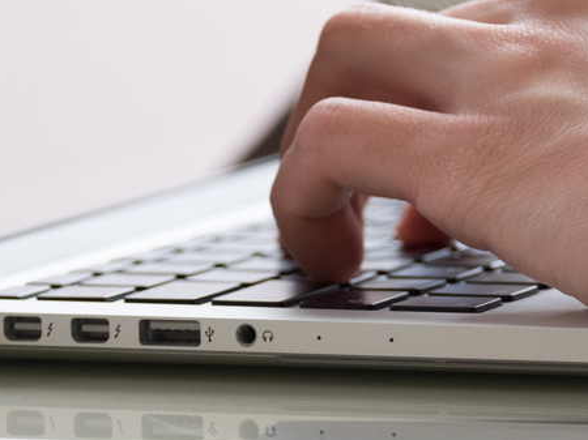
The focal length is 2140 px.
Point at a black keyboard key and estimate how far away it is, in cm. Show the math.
Pixel: (273, 294)
Opposite edges: (213, 299), (337, 286)
Size in pixels = √((337 - 213)² + (299 - 286)²) = 125 px
Real size ≈ 2.5 cm
Distance from the camera = focal length · real size / size in pixels = 2140 · 2.5 / 125 = 42.8 cm
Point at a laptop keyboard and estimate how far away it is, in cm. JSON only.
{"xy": [284, 282], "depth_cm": 45.1}
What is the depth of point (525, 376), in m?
0.41
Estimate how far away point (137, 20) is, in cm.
61.1
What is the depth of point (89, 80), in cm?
57.9
